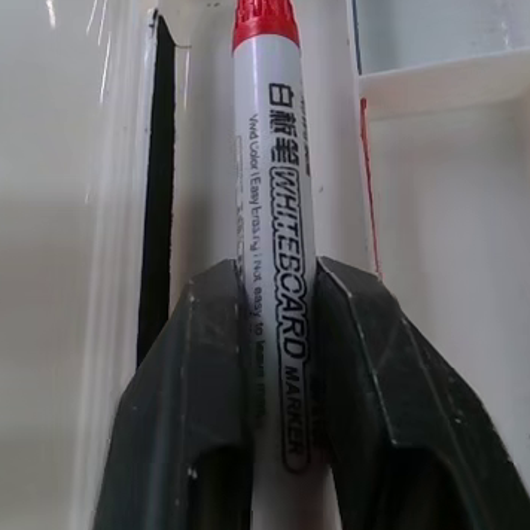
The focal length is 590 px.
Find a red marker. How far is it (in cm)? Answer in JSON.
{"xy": [292, 509], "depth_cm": 8.0}
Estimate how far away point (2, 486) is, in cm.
10.4
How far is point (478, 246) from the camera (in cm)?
12.0
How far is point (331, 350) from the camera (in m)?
0.082
